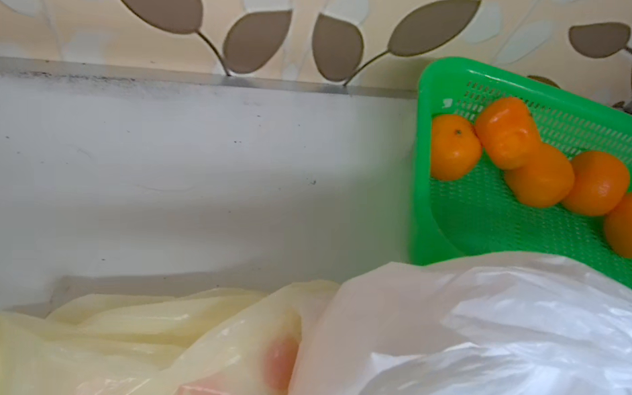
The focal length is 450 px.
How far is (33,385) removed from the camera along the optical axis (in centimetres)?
31.2

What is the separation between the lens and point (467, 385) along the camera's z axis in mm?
212

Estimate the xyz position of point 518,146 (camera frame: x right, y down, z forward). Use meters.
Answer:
(0.224, -0.051, 0.517)

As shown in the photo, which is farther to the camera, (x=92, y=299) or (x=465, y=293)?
(x=92, y=299)

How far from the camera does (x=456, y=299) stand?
8.99 inches

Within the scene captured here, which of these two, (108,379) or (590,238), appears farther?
(590,238)

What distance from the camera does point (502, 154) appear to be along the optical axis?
20.59 inches

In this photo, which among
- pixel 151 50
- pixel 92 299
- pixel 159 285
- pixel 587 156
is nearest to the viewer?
pixel 92 299

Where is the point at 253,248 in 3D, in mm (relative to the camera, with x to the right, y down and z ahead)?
(-63, 49, 445)

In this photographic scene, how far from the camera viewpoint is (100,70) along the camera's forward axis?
1.679ft

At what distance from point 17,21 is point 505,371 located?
546mm

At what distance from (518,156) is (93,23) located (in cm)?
49.4

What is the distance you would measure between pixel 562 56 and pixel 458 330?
0.591 metres

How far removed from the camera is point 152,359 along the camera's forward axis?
0.351m

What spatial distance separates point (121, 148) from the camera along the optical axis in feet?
1.520

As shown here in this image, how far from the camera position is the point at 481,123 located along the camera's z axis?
52.9 centimetres

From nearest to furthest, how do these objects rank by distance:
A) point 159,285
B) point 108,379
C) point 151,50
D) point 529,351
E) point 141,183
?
point 529,351, point 108,379, point 159,285, point 141,183, point 151,50

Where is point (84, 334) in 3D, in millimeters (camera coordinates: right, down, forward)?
(-183, 102, 339)

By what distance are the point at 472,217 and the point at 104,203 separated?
40.8 cm

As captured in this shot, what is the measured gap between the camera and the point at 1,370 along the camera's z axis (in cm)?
30.5

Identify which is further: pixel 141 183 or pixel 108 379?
pixel 141 183

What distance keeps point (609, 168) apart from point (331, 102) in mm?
340

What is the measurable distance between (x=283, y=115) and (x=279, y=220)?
0.458ft
